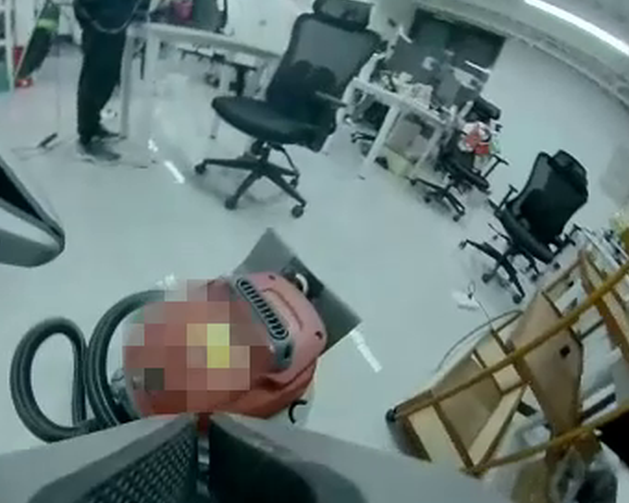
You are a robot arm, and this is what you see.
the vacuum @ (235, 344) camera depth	33cm
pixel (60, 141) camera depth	127cm
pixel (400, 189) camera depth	297cm
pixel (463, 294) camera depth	177cm
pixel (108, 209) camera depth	99cm
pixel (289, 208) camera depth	165cm
